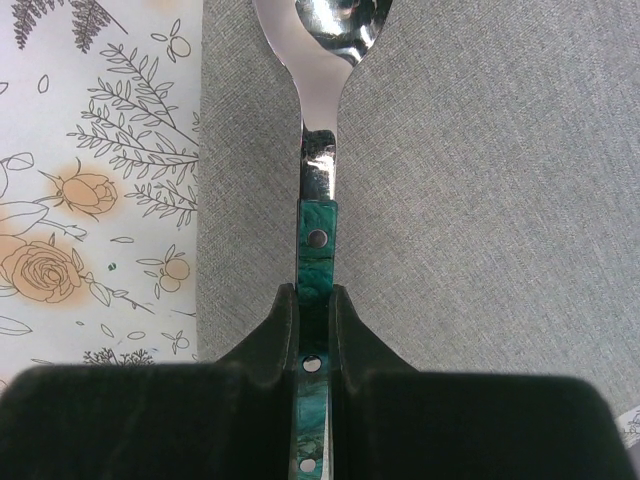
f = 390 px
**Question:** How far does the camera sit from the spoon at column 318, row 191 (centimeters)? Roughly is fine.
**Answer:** The spoon at column 318, row 191 sits about 12cm away.

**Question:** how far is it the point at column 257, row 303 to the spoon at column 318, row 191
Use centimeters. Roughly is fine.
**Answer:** About 7cm apart.

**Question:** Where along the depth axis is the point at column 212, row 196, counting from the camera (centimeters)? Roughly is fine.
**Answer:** It's 16cm away.

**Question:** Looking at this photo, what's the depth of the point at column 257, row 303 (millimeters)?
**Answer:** Around 175mm.

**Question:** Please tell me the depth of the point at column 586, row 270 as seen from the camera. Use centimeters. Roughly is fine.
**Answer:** Maybe 20cm.

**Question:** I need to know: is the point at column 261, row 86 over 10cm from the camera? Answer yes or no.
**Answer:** yes

